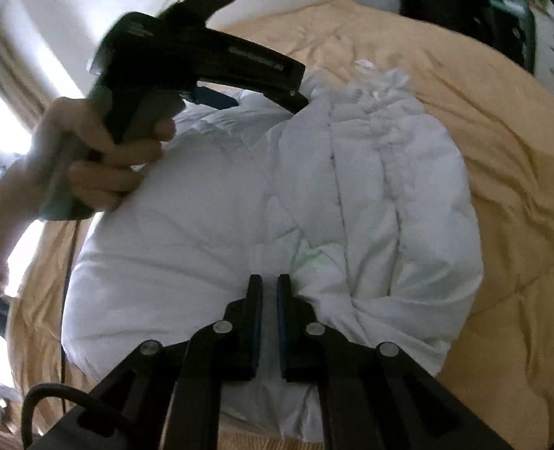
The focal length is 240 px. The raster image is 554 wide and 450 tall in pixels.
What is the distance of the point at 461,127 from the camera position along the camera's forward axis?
192 mm

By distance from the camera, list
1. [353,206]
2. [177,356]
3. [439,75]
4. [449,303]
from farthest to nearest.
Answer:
[439,75], [353,206], [449,303], [177,356]

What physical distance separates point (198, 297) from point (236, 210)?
0.055 metres

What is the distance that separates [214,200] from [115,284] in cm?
7.9

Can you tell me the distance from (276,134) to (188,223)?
88 mm

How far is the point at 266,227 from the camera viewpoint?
0.134 metres

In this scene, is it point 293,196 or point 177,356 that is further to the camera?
point 293,196

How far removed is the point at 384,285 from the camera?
10.9 centimetres

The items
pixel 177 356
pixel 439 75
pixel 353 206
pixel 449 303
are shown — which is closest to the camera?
pixel 177 356

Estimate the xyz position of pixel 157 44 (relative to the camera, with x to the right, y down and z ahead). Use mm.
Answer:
(-58, -89, 81)

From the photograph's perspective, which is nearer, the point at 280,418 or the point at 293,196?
the point at 280,418

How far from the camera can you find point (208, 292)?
0.374 feet

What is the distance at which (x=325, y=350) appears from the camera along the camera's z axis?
0.068 meters

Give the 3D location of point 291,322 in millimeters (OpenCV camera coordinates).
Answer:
(6, 37, 85)

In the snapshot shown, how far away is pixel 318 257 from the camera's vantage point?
123 mm

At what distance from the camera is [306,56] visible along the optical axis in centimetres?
48.7

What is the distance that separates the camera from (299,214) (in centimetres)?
13.4

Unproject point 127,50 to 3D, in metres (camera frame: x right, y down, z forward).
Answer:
(-0.069, -0.081, 0.071)

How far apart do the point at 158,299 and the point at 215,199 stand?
0.067 metres

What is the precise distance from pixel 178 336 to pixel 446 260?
0.135 metres

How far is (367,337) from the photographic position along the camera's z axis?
0.093 meters

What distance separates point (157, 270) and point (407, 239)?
0.443 feet
